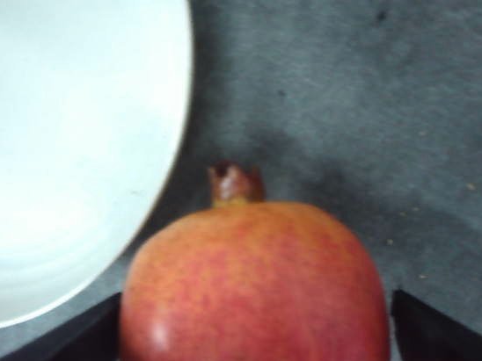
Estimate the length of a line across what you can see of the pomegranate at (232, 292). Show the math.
Real span ≈ 6.5 cm
Opposite edges: (124, 292), (382, 292)
Span in pixels = 382 - 124 = 258 px
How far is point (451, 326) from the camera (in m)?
0.101
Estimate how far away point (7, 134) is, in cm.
16.8
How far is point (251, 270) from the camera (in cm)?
8.7
